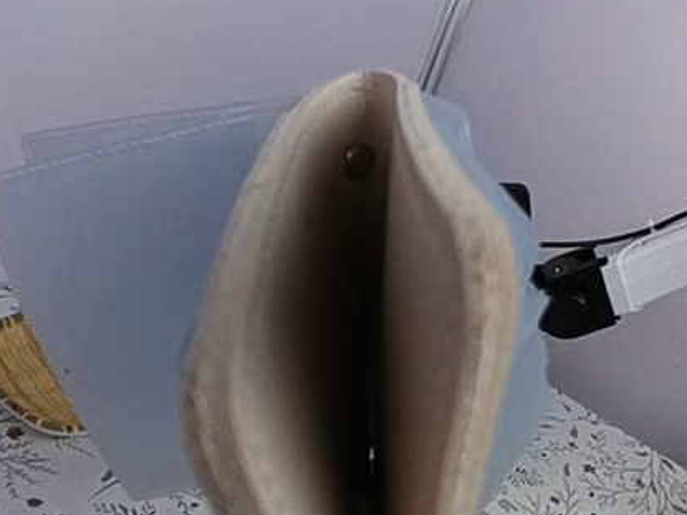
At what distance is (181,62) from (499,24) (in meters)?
0.536

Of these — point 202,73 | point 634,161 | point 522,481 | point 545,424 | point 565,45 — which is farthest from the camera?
point 565,45

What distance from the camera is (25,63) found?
0.483 meters

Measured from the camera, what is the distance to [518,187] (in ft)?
1.487

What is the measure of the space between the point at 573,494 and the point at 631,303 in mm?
270

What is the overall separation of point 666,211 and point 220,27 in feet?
2.148

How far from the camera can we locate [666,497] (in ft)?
1.928

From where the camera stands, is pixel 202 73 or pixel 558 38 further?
pixel 558 38

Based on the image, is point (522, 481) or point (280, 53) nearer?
point (522, 481)

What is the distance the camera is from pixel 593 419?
2.389 ft

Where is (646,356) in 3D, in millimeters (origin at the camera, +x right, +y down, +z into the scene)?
(448, 155, 751)

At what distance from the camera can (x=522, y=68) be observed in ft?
2.763

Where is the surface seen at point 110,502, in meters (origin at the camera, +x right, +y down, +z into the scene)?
(-0.181, 0.191, 0.385)

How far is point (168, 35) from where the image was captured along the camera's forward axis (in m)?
0.582

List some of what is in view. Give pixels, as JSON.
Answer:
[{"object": "card holder", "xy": [363, 371]}]

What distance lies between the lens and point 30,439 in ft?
1.332

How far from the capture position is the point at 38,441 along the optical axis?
0.409 m

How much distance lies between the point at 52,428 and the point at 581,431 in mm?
629
